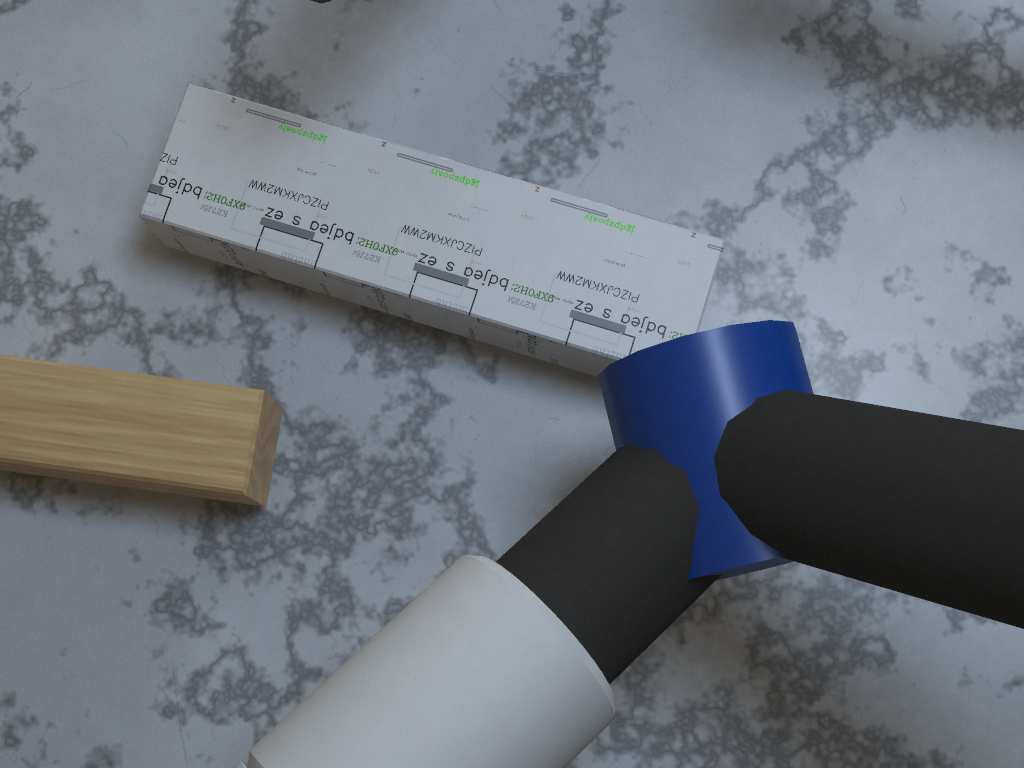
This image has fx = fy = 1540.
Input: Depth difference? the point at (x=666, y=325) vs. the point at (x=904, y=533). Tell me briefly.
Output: 13.7 cm, approximately.
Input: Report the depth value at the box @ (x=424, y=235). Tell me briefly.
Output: 49.4 cm.
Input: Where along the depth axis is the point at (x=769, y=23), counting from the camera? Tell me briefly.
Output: The camera is 54.4 cm from the point at (x=769, y=23).
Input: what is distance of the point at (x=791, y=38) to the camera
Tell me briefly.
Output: The point at (x=791, y=38) sits about 54.2 cm away.
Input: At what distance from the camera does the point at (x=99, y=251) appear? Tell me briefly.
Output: 53.7 cm, roughly.
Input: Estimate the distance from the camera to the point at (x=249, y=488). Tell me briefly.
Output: About 48.8 cm.
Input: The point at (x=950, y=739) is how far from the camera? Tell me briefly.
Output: About 49.6 cm from the camera.
